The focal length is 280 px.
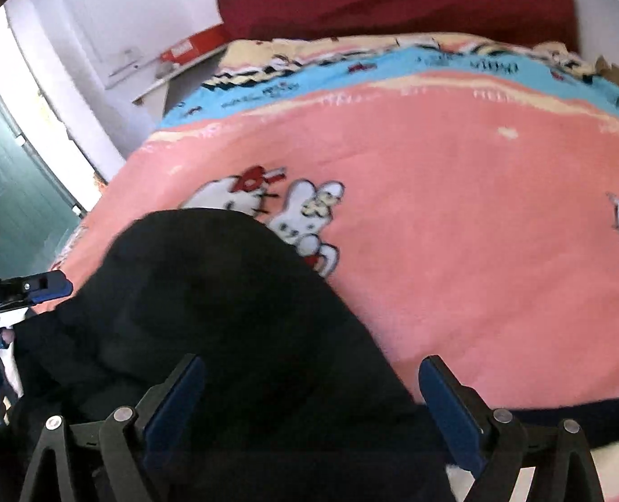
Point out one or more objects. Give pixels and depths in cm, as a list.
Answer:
- shelf (171,74): 82.6 cm

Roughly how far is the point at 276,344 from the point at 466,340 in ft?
0.401

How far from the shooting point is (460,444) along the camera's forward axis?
0.194 feet

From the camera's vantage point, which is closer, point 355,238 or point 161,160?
point 355,238

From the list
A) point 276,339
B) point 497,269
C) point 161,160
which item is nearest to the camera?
point 276,339

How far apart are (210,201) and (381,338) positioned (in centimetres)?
26.9

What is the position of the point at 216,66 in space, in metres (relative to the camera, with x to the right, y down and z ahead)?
(-0.418, -0.848, 1.003)

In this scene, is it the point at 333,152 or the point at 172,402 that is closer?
the point at 172,402

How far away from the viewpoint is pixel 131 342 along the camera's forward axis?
15.5 centimetres

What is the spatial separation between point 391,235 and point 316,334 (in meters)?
0.115

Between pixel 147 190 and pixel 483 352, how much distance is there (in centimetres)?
54.4

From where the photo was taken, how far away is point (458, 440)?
0.061 metres

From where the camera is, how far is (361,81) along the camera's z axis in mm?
496

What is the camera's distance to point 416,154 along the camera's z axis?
0.950 feet

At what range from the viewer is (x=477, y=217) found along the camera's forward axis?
8.39 inches

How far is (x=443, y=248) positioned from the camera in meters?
0.203

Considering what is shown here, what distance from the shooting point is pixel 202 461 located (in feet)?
0.349

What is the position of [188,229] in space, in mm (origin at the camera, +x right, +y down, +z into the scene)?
(-87, -17, 185)
